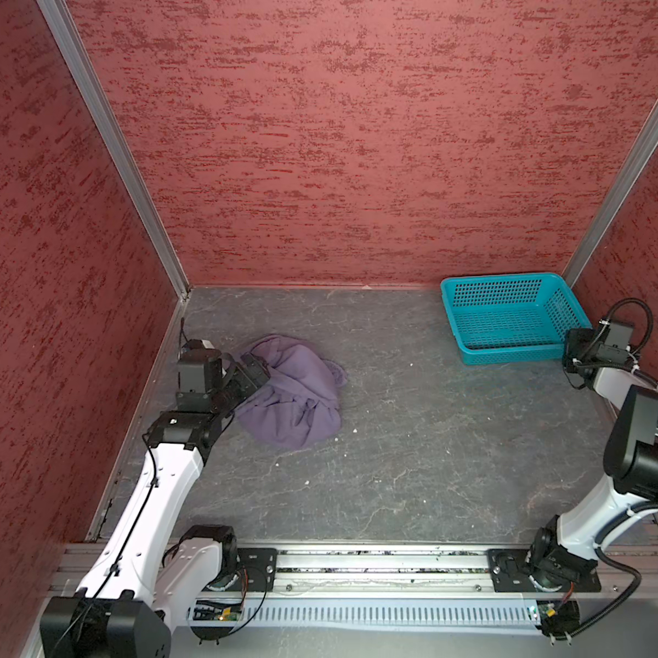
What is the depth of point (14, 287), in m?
0.65
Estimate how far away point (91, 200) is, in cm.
83.8
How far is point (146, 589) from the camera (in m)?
0.41
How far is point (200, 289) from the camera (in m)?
1.25
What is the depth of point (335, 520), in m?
0.82
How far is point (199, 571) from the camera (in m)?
0.59
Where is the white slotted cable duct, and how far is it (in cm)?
(287, 613), 71.6 cm
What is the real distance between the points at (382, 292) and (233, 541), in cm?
78.4
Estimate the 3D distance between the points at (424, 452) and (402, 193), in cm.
63.9
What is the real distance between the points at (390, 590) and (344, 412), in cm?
37.7
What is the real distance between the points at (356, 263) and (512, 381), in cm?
54.8
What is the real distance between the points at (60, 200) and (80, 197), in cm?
6.2
